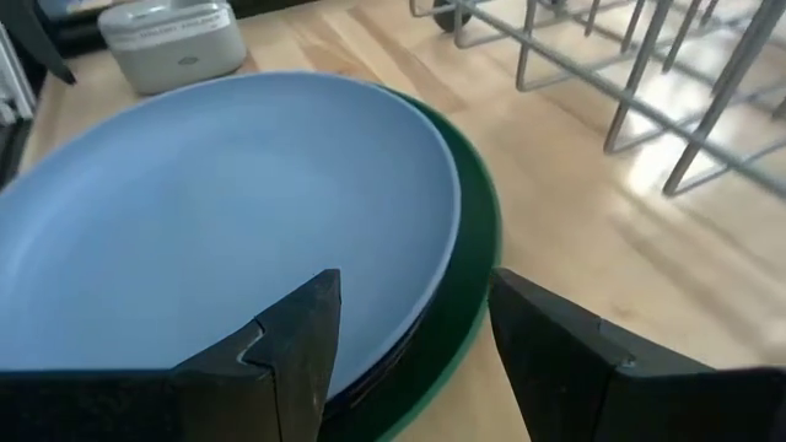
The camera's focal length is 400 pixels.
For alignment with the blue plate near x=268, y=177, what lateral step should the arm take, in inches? 2.9 inches left
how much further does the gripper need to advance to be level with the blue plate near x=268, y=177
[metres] 0.106 metres
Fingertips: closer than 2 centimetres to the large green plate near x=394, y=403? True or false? False
